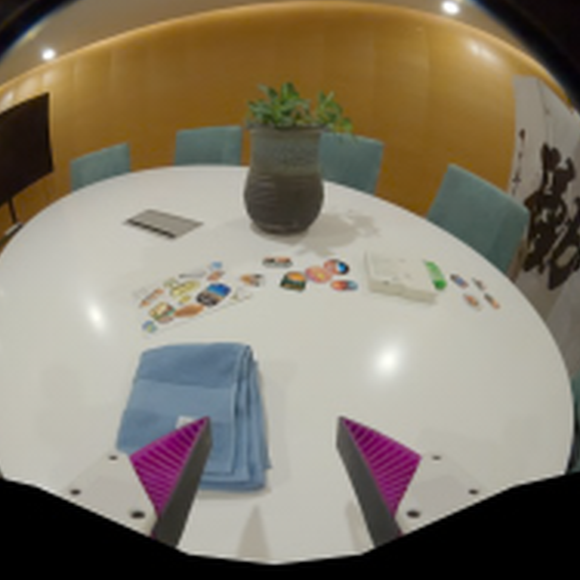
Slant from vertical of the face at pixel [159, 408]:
81°
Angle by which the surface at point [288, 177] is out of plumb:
14°
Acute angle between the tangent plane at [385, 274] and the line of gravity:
88°
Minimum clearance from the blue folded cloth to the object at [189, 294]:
10.4 centimeters
